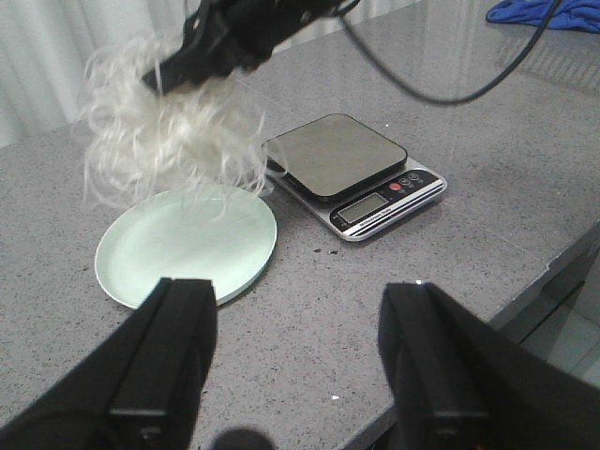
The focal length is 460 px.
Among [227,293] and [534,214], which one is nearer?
[227,293]

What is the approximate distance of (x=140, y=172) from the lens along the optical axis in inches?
14.04

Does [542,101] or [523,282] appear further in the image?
[542,101]

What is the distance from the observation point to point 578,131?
0.607 meters

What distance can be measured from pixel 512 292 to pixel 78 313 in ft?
1.312

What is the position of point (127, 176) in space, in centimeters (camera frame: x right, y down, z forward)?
(-13.6, -2.2, 36.1)

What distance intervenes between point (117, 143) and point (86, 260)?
0.631 ft

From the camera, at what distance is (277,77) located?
81.3 cm

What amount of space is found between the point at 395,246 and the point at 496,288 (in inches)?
3.98

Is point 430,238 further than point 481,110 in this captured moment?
No

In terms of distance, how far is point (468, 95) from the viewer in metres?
0.705

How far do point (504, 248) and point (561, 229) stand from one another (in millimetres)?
68

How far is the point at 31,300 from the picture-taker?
1.480ft

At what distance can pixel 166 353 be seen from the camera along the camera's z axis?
0.278 ft

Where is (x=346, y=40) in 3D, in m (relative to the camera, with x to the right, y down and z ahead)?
(0.091, -0.326, 0.921)

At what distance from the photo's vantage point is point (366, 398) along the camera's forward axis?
351mm

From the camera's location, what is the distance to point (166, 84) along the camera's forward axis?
34.1 centimetres
